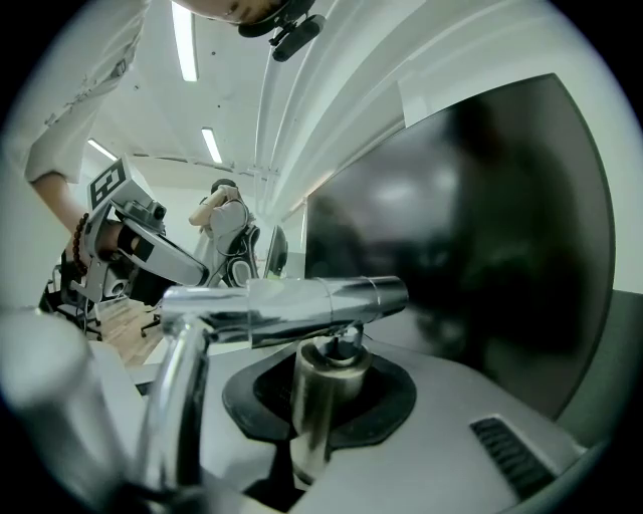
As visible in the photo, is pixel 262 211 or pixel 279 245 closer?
pixel 279 245

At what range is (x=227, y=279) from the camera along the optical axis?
2.350 feet

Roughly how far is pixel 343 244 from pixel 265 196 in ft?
9.530

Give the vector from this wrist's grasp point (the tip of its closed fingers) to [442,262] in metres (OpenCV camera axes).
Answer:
(0.140, -0.046, 0.037)

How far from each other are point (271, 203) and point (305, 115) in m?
2.132

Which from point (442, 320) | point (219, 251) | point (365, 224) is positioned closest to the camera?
point (442, 320)

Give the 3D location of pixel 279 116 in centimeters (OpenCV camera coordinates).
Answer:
(-59.5, -194.2, 163.1)

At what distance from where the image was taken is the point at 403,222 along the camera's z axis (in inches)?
7.53

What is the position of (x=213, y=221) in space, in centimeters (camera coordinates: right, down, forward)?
(-55.2, -17.7, 66.3)

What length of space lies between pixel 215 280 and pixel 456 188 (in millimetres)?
916

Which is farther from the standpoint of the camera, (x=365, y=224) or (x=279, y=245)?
(x=279, y=245)

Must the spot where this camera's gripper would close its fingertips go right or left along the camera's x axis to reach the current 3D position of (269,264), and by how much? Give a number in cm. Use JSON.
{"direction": "left", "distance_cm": 27.9}

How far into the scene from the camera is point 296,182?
174.5 cm

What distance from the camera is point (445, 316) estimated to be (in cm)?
13.5

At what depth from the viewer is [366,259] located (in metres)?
0.257

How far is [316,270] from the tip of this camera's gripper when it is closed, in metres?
0.332

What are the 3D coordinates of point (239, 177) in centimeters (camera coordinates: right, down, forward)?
(-220.0, -210.0, 347.2)

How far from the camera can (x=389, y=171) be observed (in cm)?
20.8

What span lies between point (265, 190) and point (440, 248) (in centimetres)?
281.9

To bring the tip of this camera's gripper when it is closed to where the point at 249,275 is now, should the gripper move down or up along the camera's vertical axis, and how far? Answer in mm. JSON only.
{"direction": "down", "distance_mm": 50}

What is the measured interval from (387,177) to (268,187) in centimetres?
255.8

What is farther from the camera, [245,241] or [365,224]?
[245,241]

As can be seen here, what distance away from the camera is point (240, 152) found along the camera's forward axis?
2671 mm

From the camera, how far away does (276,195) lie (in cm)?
251.7

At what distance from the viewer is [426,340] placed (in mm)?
151

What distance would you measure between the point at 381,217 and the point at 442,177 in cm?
10.6

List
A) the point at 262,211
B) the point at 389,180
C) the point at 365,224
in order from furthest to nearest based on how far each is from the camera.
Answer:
the point at 262,211 > the point at 365,224 > the point at 389,180
